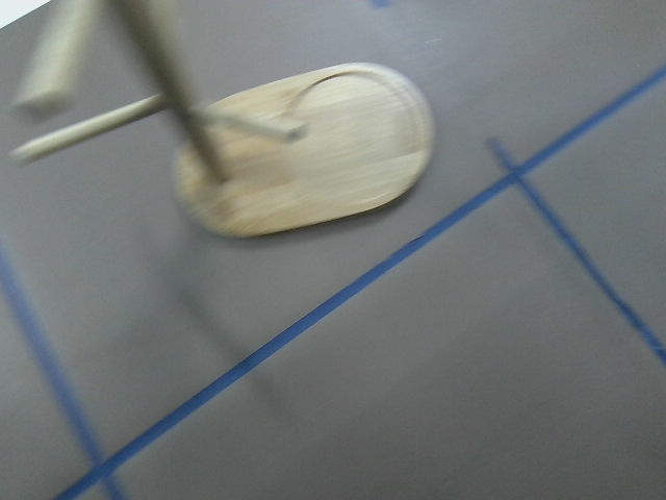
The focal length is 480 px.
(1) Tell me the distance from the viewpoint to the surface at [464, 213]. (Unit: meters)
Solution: 0.414
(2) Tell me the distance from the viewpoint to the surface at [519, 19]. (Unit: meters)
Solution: 0.453
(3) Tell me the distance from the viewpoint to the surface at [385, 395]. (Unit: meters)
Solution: 0.384
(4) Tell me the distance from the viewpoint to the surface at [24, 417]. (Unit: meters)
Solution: 0.385
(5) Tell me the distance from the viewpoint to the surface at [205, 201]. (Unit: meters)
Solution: 0.419
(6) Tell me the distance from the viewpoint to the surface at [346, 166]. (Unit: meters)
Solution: 0.417
